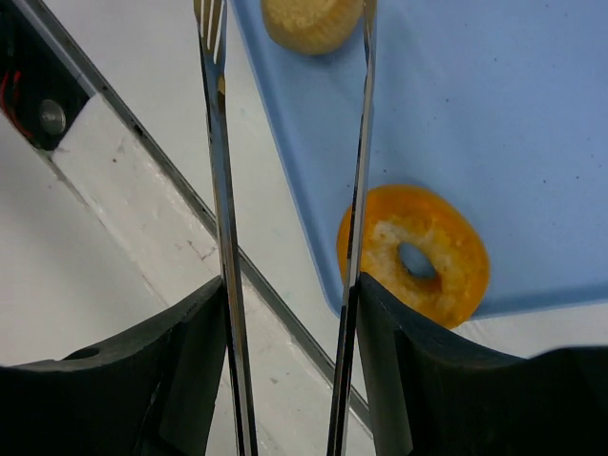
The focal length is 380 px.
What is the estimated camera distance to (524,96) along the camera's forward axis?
208mm

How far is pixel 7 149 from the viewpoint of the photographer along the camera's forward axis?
37.5 centimetres

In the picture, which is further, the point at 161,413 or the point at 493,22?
the point at 493,22

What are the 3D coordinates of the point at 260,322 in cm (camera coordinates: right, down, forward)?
(-3.6, 7.8, 31.1)

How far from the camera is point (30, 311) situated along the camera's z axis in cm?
42.9

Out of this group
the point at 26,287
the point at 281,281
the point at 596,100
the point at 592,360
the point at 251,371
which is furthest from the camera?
the point at 26,287

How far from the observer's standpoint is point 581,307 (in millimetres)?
227

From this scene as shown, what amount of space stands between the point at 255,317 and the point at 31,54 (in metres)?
0.29

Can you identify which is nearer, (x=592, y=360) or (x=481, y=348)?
(x=592, y=360)

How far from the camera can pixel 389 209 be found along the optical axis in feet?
0.71

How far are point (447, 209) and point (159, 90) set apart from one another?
22.7cm

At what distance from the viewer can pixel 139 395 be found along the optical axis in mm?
66

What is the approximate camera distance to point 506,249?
231 millimetres

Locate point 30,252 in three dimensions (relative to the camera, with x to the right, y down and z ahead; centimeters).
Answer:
(-29.4, 2.6, 40.3)

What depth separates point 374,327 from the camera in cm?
10.2

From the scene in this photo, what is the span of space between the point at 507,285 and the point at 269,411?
8.84 inches

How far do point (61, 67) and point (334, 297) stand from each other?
292mm

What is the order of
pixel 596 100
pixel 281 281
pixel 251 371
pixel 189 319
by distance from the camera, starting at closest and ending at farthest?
pixel 189 319, pixel 596 100, pixel 281 281, pixel 251 371

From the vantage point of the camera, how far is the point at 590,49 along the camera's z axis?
0.634 feet

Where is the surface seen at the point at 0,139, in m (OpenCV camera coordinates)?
(-0.303, -0.088, 0.375)

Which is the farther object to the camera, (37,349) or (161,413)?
(37,349)

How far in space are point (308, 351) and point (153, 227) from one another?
16.8 centimetres

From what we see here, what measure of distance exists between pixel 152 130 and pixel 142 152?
2.1cm
